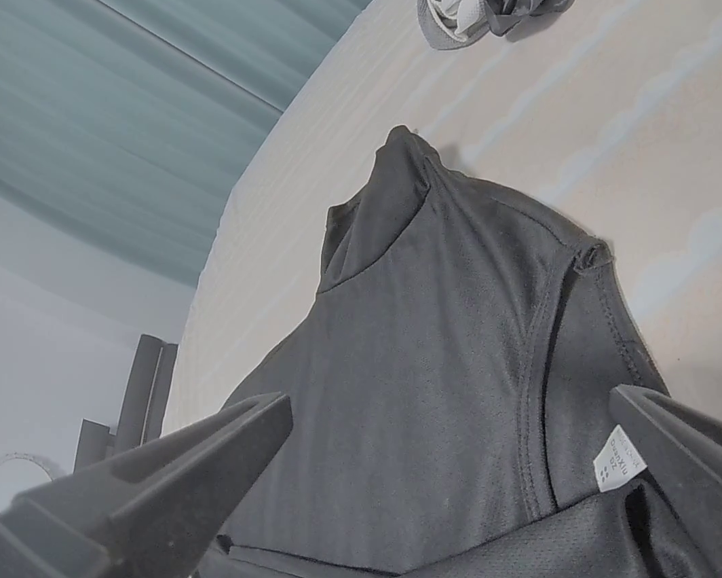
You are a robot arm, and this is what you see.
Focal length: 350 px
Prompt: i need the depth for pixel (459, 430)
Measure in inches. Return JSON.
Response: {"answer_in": 6.6}

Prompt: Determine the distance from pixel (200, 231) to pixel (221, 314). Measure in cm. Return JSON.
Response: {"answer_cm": 159.9}

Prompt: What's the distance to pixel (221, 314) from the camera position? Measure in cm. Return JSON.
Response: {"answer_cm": 77.6}

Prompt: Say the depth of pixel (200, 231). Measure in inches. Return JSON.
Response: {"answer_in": 84.9}

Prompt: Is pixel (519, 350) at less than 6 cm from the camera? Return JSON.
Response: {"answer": false}

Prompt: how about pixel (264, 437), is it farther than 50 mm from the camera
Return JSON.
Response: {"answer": true}

